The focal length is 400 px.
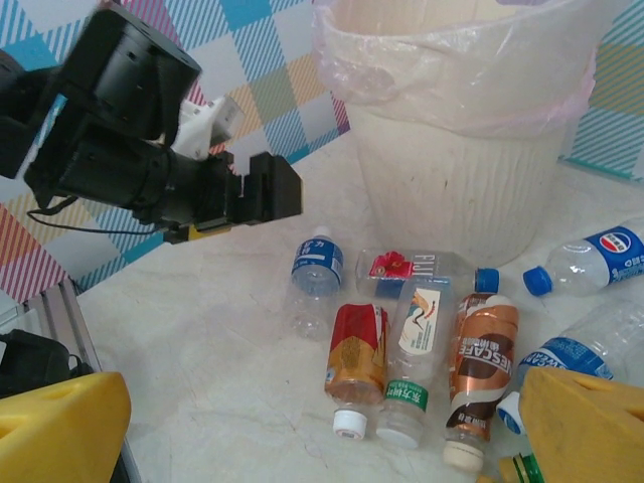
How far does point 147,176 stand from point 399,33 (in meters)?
0.392

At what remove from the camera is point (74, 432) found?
0.244 ft

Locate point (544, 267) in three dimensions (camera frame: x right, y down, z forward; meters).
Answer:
(0.259, 0.028, 0.448)

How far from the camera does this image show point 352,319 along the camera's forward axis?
0.416 m

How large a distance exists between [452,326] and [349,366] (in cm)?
11.2

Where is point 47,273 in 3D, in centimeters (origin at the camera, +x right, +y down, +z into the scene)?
(-45.2, 5.1, 65.7)

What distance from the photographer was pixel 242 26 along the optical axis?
26.28 inches

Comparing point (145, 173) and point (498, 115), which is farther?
point (498, 115)

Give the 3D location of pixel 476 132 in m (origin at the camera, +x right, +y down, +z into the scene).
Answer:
(0.140, -0.097, 0.345)

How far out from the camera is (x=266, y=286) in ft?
1.846

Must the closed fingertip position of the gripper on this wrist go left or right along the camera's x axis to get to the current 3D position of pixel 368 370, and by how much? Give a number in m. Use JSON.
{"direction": "right", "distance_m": 0.048}

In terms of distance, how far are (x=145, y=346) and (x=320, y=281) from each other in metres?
0.256

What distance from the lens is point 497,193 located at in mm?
404

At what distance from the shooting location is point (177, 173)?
1.008ft

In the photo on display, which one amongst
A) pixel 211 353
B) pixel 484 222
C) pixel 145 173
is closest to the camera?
pixel 145 173

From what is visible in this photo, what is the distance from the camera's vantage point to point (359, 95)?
0.377 m

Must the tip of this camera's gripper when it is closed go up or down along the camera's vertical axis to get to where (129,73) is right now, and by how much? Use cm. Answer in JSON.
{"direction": "up", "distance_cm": 13.7}

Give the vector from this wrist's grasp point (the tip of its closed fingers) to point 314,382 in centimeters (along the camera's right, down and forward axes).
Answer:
(-0.5, 12.0, 34.5)

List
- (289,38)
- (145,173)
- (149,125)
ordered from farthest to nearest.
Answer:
(289,38)
(145,173)
(149,125)

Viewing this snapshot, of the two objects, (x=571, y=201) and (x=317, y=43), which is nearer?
(x=317, y=43)

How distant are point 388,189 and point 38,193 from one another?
1.075 feet

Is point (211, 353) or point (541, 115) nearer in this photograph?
point (541, 115)

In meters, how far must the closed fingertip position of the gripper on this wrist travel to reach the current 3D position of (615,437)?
0.055

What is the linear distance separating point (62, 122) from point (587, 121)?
66.8 cm

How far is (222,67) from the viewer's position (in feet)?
2.230

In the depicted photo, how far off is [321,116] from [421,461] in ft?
2.271

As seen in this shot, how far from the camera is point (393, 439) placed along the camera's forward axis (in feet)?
1.155
